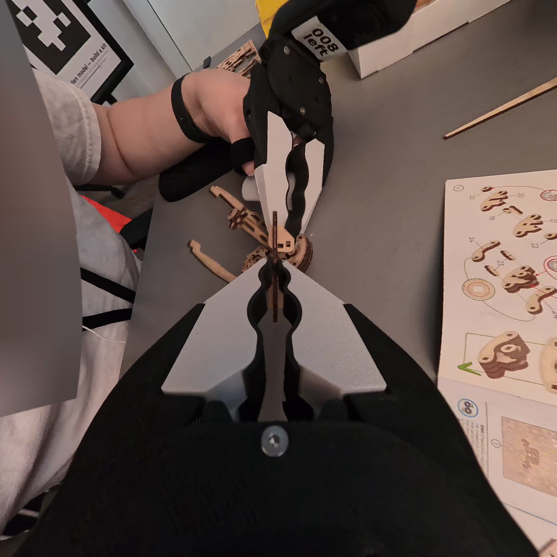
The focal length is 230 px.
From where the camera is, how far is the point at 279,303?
201mm

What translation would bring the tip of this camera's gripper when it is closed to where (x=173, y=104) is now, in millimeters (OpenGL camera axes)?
(-114, 179, -105)

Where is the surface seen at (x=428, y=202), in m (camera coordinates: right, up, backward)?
(0.120, 0.060, -0.186)

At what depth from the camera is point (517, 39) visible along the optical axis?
0.700 feet

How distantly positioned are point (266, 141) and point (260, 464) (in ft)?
0.64

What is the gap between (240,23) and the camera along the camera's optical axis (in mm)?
2023

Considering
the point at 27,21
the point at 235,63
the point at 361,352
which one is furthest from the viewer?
the point at 27,21

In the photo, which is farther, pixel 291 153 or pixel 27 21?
pixel 27 21

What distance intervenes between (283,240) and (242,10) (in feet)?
9.41

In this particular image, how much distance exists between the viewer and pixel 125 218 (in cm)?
174.6

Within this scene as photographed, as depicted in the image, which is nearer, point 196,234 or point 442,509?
point 442,509

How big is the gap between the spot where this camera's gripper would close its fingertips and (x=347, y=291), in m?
0.07

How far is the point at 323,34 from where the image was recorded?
0.561 feet

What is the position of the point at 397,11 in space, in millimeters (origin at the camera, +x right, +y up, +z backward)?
(70, 158, -138)

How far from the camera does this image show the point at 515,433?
4.55 inches

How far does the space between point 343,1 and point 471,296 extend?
19.4cm

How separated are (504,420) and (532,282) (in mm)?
76

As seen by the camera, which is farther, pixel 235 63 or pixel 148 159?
pixel 235 63

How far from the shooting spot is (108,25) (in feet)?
5.95

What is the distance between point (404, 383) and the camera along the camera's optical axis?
0.07 metres

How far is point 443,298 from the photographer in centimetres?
15.5

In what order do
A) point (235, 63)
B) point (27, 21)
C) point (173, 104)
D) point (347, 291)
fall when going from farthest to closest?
1. point (27, 21)
2. point (235, 63)
3. point (173, 104)
4. point (347, 291)

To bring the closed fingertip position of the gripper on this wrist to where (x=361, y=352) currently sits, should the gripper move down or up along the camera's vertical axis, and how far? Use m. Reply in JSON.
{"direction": "down", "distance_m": 0.037}

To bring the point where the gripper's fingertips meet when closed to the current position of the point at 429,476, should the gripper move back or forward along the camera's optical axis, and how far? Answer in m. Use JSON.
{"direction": "back", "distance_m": 0.108}

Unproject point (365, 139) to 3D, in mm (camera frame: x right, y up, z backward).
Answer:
(91, 145, -243)

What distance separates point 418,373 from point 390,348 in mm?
10

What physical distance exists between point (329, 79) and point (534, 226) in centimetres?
30.4
